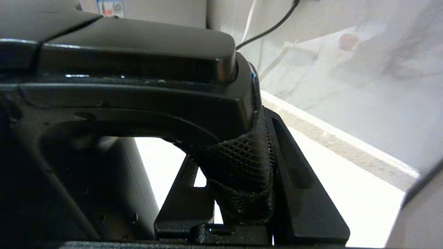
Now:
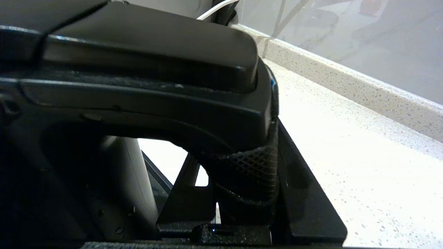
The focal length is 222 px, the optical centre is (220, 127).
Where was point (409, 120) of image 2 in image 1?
[358, 160]
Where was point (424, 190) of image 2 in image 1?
[357, 220]
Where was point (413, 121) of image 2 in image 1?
[360, 161]
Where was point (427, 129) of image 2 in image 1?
[370, 168]
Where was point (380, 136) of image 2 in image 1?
[333, 175]
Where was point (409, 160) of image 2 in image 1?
[351, 195]
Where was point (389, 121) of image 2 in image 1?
[343, 161]
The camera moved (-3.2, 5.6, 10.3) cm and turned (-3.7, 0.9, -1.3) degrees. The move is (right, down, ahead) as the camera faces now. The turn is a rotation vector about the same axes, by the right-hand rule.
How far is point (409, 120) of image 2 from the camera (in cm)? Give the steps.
Same point in image 1: (358, 160)
Lens distortion: too large to triangulate
Depth by eye ≈ 34.4 cm
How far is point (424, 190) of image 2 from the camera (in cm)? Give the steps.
Same point in image 1: (357, 220)
Lens distortion: too large to triangulate
Depth by eye ≈ 25.5 cm
